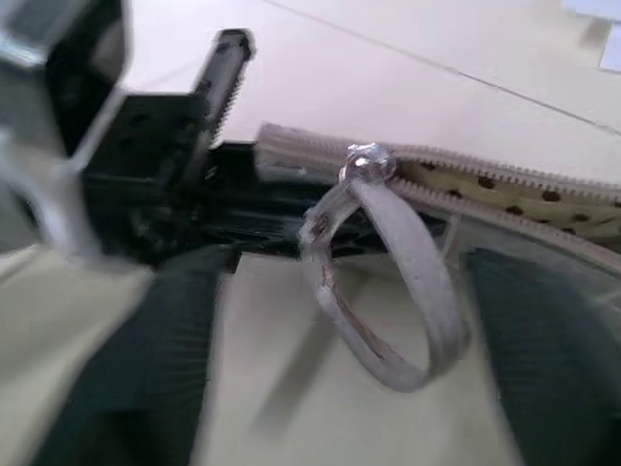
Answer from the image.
the zipper teeth located at 525,176 range from camera: 12.3 cm.
closer to camera (the point at 88,204 vs the point at 371,154): The point at 371,154.
nearest to cam (the point at 256,228|the point at 29,21): The point at 29,21.
